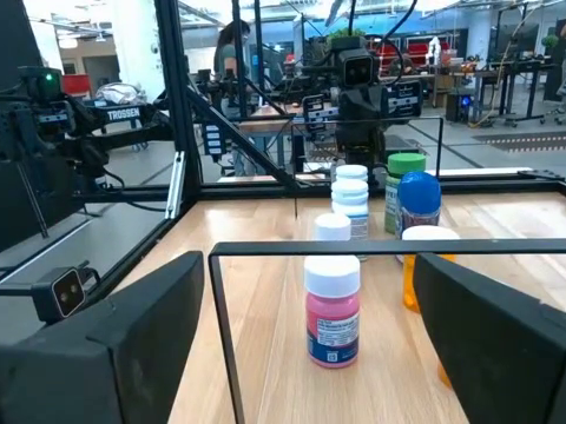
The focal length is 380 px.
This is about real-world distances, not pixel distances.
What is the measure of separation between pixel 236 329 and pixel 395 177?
261 millimetres

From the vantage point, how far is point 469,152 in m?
3.513

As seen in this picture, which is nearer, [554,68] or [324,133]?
[324,133]

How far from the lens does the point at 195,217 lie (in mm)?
751

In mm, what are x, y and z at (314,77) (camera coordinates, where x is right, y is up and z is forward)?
(54, 235, 663)

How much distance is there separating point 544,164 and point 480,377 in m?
3.555

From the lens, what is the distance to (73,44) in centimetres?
377.8

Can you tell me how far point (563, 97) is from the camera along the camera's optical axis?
4.323 metres

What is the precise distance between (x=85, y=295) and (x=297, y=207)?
421mm

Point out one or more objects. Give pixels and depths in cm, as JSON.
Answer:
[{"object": "pink bottle", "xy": [334, 312], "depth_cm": 26.5}]

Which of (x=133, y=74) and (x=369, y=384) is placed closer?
(x=369, y=384)

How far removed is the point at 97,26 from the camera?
149.74 inches

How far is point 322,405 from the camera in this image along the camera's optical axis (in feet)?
0.828

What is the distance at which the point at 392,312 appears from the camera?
0.346 metres

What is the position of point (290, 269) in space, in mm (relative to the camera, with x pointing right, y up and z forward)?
(8, -65, 438)

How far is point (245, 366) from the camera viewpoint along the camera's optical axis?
0.352 meters

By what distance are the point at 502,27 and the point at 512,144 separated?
1.579 m

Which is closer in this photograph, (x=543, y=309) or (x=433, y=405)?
(x=543, y=309)
